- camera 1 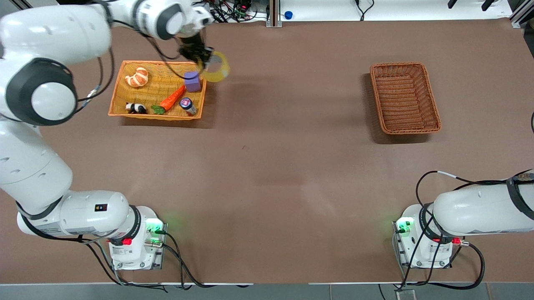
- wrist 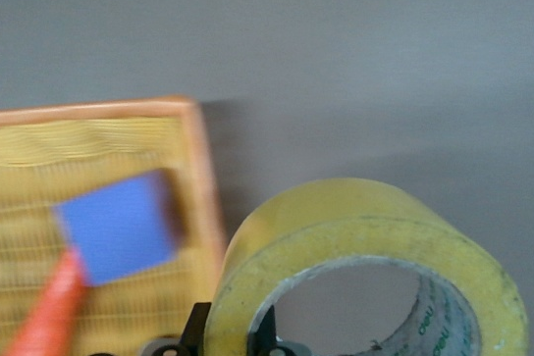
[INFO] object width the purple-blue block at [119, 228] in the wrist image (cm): 6.6
